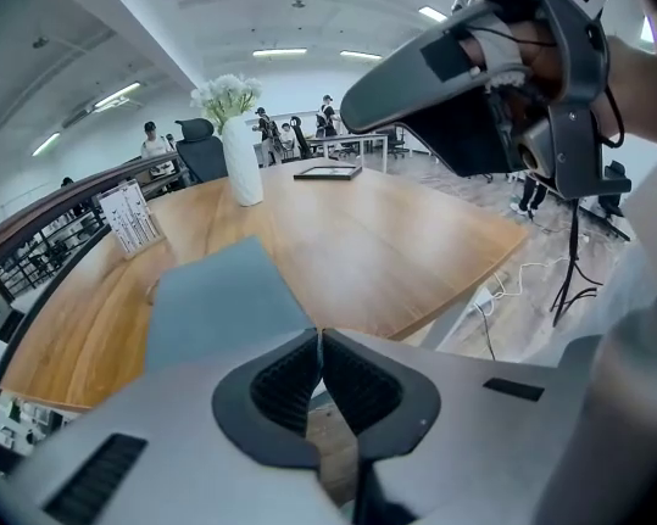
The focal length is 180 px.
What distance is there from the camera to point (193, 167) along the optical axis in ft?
2.756

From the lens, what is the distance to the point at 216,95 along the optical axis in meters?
0.251

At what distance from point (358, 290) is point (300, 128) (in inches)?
116.71

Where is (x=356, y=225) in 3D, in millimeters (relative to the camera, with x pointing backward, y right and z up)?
(-295, 46, 59)

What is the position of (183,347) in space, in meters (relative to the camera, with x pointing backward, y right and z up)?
(-0.134, -0.130, -0.082)

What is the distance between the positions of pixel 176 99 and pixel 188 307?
19.966ft

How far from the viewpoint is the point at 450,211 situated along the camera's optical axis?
1.046ft

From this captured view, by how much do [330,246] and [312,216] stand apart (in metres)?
0.111

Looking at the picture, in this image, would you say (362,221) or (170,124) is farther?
(170,124)

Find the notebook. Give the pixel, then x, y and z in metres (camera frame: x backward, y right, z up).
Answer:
(220, 299), at (-0.166, -0.107, -0.039)

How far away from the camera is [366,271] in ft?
0.692

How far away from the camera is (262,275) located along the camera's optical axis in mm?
192

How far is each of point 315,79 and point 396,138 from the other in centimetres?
287.4

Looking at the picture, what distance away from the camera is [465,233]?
256 millimetres

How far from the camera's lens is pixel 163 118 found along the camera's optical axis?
279.7 cm

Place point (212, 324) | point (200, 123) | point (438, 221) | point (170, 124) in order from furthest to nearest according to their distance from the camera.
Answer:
point (170, 124), point (200, 123), point (438, 221), point (212, 324)

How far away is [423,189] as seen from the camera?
42.1 centimetres

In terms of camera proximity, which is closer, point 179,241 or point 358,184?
point 179,241
